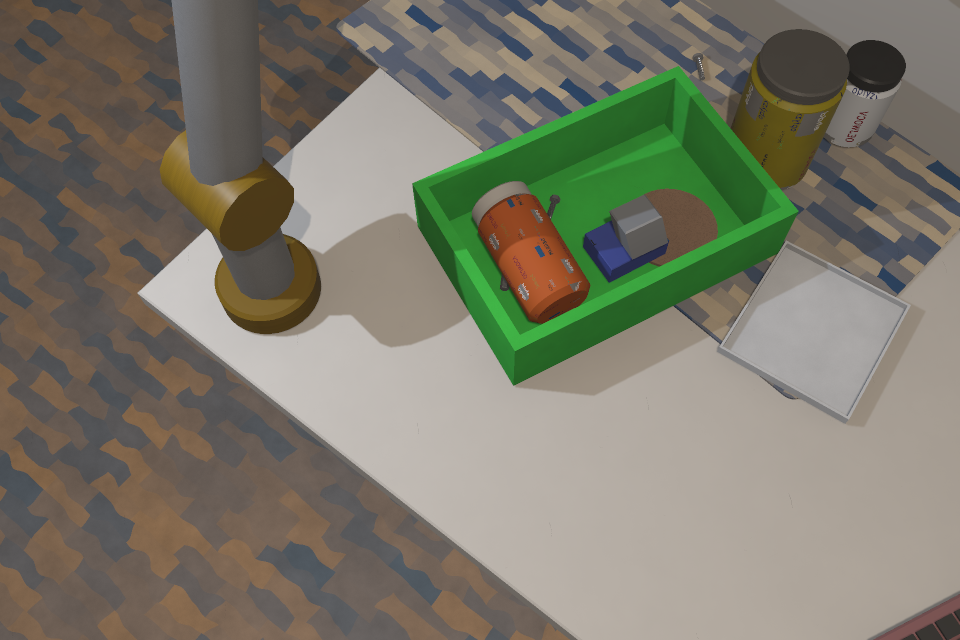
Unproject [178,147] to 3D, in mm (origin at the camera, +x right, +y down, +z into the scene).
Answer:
(-240, -137, 773)

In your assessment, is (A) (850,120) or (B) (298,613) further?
(B) (298,613)

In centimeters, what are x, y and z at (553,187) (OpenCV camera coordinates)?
(7.6, -13.7, 100.1)

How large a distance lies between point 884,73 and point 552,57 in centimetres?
34.7

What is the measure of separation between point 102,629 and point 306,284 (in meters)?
1.09

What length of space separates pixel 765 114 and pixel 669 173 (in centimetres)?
13.0

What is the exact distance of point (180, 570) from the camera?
5.738 feet

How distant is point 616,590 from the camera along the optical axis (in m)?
0.82

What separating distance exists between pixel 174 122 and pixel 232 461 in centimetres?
84.3

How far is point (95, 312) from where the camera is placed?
1.99 metres

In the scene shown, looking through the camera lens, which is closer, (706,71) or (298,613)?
(706,71)

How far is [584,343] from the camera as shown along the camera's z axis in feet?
2.96

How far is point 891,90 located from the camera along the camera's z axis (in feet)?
3.11

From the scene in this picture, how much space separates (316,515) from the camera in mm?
1792

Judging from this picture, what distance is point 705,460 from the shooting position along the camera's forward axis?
86.9 cm

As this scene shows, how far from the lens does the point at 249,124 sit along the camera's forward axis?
72.2 centimetres

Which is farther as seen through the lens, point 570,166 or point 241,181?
point 570,166

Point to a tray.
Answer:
(815, 331)
